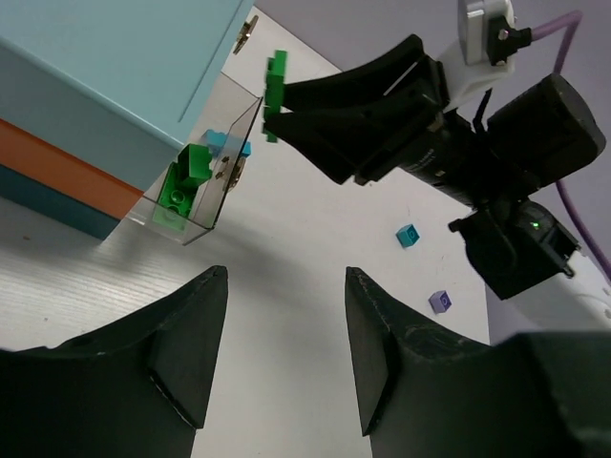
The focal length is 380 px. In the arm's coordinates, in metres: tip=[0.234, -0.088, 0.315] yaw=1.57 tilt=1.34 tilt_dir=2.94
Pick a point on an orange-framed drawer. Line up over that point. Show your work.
Orange-framed drawer: pixel (26, 155)
Going straight down, the gripper lands at: (100, 337)
Error right in the picture: about -0.097 m
Error up in the picture: about 0.109 m
Picture right, in the arm's axes = (cos(yaw), sin(yaw)) = (cos(1.57), sin(1.57)) = (0.001, 1.000)
Picture up, in the arm's axes = (-sin(yaw), cos(yaw)) = (-1.000, 0.001)
Move = error right * picture right + error up * picture up = -0.097 * (0.001, 1.000) + 0.109 * (-1.000, 0.001) = (-0.109, -0.097) m
New position = tip + move = (0.234, -0.088) + (-0.109, -0.097) = (0.125, -0.185) m
Distance to move = sqrt((-0.109)^2 + (-0.097)^2) = 0.146 m
Already lined up (within 0.02 m)? 0.146 >= 0.02, so no
